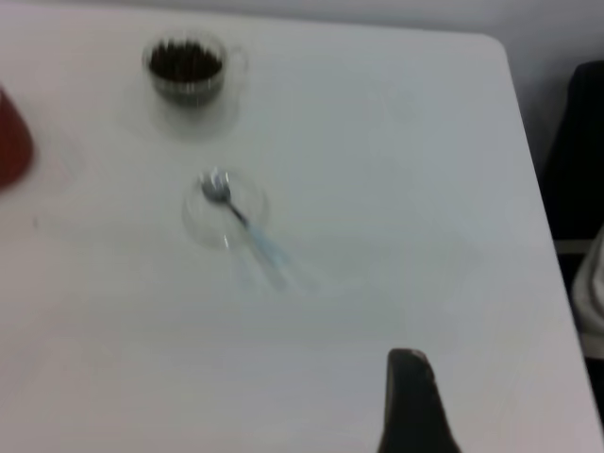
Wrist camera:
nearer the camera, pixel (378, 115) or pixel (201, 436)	pixel (201, 436)
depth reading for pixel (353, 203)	0.591 m
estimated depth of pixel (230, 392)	0.482 m
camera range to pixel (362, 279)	0.544 m
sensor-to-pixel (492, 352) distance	0.511 m
